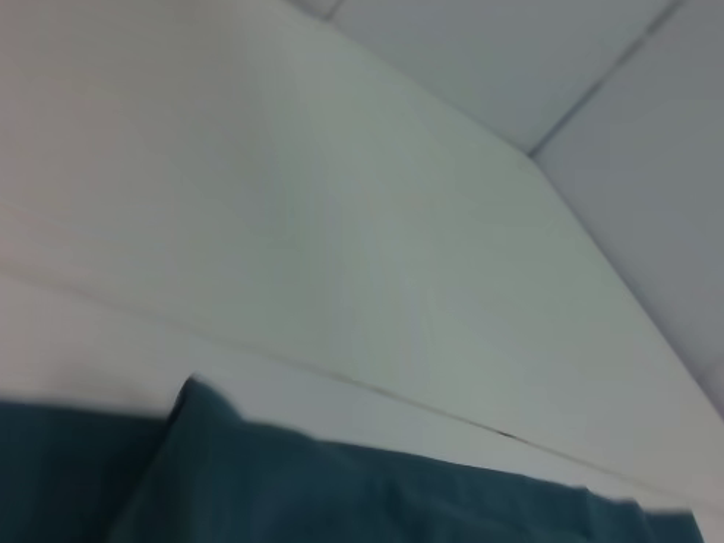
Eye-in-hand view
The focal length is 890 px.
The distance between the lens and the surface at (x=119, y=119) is 18.9 inches.
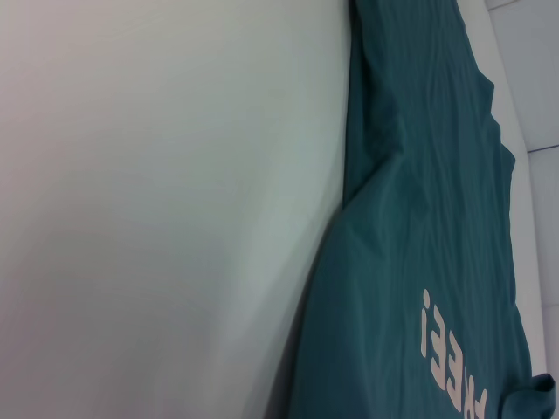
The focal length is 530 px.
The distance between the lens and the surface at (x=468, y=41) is 27.0 inches.
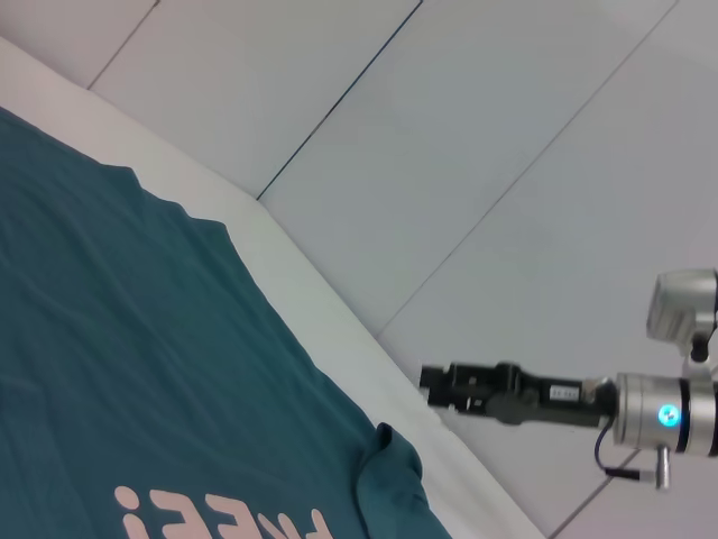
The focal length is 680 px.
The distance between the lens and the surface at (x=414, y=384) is 39.2 inches.
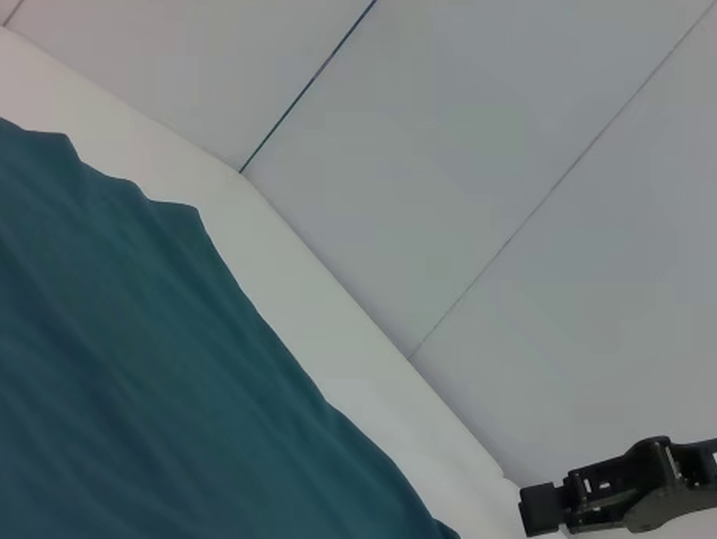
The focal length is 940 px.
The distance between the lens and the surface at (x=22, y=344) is 17.6 inches.
